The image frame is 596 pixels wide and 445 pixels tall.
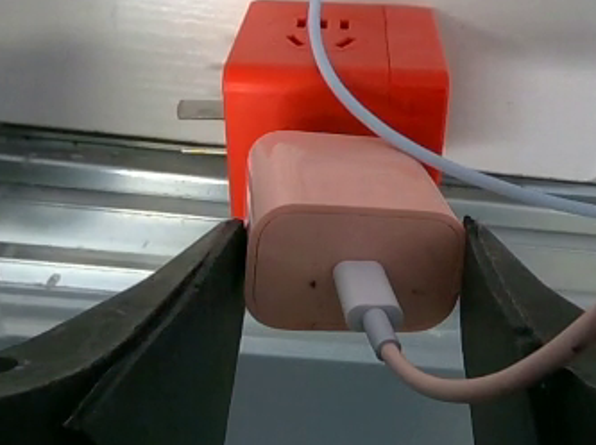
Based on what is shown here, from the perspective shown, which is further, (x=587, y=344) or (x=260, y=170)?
(x=260, y=170)

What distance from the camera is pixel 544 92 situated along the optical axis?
0.235 m

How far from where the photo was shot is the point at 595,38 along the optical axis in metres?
0.221

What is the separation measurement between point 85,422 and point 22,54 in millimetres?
201

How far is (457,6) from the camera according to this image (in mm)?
219

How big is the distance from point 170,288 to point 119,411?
0.098ft

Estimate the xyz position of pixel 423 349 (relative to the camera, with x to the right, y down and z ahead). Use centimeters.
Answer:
(5.4, 5.5, 30.6)

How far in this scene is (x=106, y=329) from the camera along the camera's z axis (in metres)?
0.095

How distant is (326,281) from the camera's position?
136mm

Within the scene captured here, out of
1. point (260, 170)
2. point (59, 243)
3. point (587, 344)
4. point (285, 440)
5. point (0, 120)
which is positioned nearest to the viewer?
point (587, 344)

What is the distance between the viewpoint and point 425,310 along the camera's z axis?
0.459 feet

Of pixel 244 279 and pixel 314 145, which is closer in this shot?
pixel 244 279

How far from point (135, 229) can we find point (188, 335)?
0.183 metres

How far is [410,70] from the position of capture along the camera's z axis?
0.177 meters

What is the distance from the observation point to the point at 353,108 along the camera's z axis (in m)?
0.171

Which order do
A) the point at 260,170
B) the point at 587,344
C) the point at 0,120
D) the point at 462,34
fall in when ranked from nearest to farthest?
the point at 587,344 → the point at 260,170 → the point at 462,34 → the point at 0,120

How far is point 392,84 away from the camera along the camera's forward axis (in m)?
0.176

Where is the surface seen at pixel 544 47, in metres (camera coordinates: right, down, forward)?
(0.083, -0.059, 0.225)

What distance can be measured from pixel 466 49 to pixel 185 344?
16.2 cm

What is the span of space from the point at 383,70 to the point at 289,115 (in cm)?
2.7

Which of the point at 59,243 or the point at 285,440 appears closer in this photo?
the point at 59,243

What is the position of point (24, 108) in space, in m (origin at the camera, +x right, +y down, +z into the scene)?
(-0.096, -0.041, 0.255)

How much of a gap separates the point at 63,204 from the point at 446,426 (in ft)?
0.650
